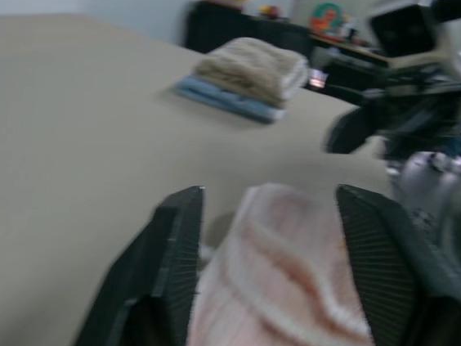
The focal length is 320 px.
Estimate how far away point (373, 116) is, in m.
0.25
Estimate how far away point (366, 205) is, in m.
0.08
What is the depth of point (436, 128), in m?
0.23
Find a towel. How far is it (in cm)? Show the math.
Position in the image: (251, 68)
Edges: (208, 54), (303, 84)
Span in pixels = sqrt((303 - 208)^2 + (84 - 54)^2) = 100 px
True span: about 16.2 cm
Distance = focal length * true span / span in pixels = 320 * 16.2 / 100 = 51.8 cm
